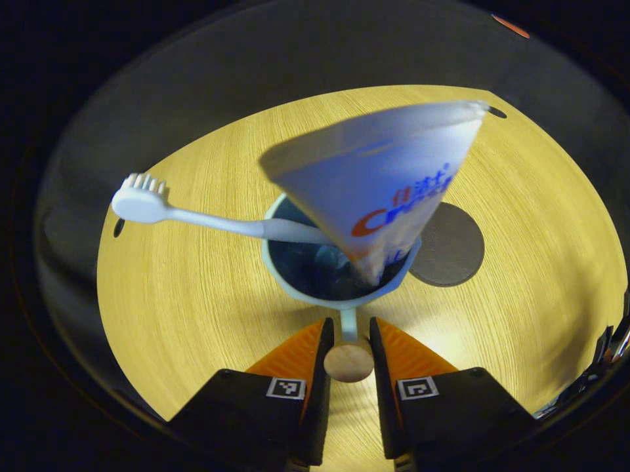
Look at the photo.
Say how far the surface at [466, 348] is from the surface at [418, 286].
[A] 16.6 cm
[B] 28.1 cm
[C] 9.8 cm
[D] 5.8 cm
C
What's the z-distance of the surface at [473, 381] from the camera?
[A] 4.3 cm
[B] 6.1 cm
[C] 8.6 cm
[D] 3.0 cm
A
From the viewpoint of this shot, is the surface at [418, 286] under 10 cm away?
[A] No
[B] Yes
A
